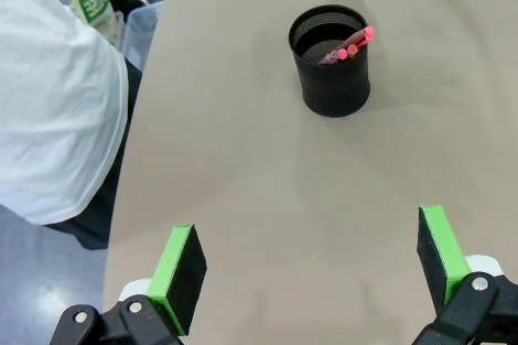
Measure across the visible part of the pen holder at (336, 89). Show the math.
Actual size ≈ 12.4 cm
Edges: (326, 6), (332, 116)
Size in the image = √((332 - 326)² + (116 - 6)²) = 110 px
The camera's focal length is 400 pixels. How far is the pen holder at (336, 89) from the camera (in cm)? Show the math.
Distance from the camera = focal length · actual size / size in the image = 400 · 12.4 / 110 = 45.1 cm
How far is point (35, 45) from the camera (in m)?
0.461
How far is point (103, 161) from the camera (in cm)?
60.0
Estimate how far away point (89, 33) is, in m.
0.610
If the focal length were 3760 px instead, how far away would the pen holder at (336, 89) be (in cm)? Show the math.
Distance from the camera = focal length · actual size / size in the image = 3760 · 12.4 / 110 = 423.9 cm
